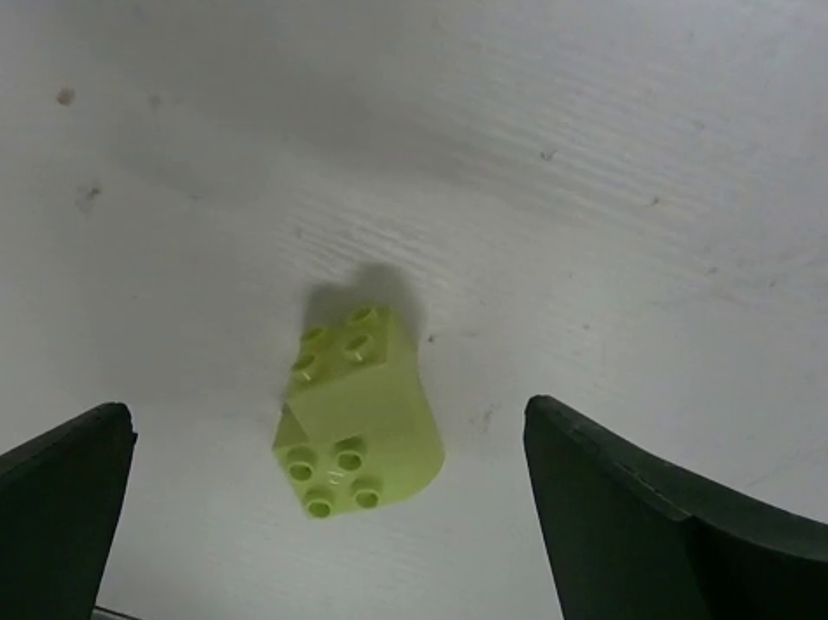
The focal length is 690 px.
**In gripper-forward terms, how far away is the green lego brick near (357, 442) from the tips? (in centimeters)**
2.4 centimeters

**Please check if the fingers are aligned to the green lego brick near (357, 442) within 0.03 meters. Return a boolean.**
false

